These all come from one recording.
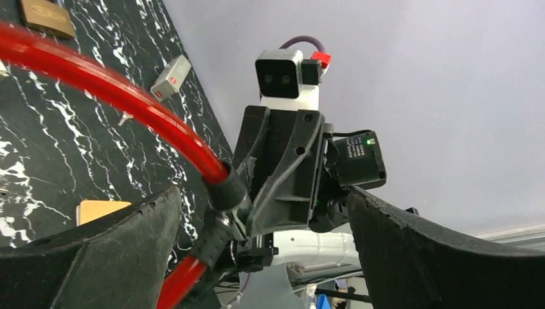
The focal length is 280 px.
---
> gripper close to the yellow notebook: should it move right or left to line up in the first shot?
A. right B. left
B
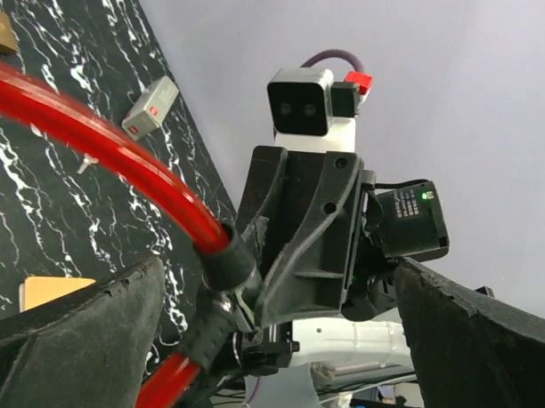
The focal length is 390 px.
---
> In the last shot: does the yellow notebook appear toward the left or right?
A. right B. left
B
